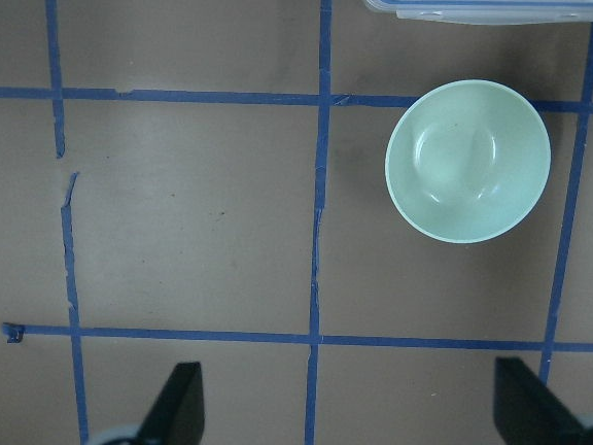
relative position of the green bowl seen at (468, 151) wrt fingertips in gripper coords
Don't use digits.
one hundred thirty-one millimetres right / seventy-two millimetres up / two hundred eighty-eight millimetres forward
